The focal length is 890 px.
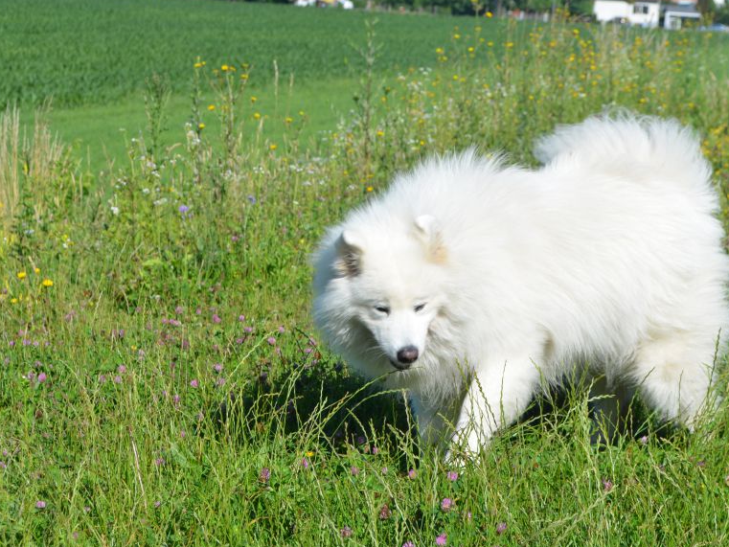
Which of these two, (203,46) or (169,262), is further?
(203,46)

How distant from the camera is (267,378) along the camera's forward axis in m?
4.48

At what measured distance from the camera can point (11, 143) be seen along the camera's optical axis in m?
7.07

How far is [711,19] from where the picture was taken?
1338cm

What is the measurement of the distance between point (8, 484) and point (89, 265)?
272 centimetres

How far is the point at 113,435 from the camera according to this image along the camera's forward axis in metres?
3.56

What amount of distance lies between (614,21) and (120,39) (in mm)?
21360

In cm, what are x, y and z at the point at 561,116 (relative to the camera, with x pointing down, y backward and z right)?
(-164, -932, 206)

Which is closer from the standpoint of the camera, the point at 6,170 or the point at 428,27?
the point at 6,170

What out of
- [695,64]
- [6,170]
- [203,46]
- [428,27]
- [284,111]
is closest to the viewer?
[6,170]

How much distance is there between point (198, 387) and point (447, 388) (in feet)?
3.86

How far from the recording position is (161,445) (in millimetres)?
3591

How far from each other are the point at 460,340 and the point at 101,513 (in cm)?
158

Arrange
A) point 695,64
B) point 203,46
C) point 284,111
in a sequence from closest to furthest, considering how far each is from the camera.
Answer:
point 695,64
point 284,111
point 203,46

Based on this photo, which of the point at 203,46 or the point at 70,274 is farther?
the point at 203,46

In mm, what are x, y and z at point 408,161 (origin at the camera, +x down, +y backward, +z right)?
(-975, -7787, 384)

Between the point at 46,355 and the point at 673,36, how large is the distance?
43.5 ft

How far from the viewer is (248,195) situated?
661cm

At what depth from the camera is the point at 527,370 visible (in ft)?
12.6

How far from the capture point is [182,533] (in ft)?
10.3

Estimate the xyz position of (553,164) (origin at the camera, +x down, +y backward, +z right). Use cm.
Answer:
(-55, -449, 95)

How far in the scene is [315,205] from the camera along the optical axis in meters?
7.19

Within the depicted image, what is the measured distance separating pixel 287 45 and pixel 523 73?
24.4 metres
